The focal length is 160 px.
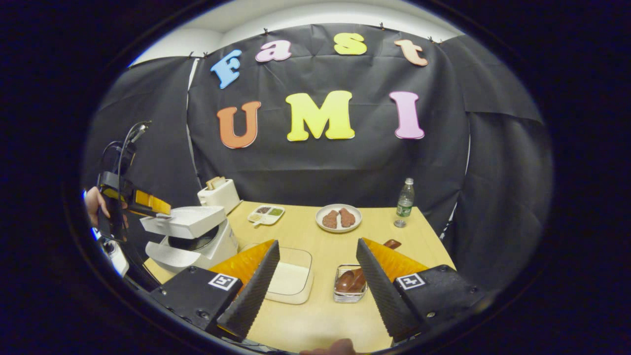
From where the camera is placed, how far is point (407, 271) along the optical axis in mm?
74

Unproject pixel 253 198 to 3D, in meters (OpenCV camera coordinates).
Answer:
(-0.397, 0.122, 0.937)

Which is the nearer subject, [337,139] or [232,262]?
[232,262]

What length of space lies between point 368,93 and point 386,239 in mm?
799

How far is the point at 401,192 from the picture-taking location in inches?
21.67

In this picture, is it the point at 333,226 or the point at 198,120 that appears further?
the point at 198,120

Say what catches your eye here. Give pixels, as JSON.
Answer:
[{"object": "lid", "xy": [185, 222]}, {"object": "pot", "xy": [197, 241]}, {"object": "wooden table", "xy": [315, 320]}, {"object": "water bottle", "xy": [404, 201]}, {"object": "wire chopstick holder", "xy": [350, 296]}]

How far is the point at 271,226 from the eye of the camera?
650 millimetres

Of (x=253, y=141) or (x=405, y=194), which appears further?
(x=253, y=141)

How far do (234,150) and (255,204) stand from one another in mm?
388

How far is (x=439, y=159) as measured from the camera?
27.72 inches

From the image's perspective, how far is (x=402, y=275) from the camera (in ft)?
0.23

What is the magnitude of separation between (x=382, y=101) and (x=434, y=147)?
41.3 centimetres

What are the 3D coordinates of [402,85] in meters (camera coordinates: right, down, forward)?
(0.480, -0.605, 0.630)

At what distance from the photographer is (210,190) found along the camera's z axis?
2.196 feet

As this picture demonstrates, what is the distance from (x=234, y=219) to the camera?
2.293ft

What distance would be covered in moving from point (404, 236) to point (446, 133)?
69.9cm

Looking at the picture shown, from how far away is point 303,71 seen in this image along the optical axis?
699 millimetres
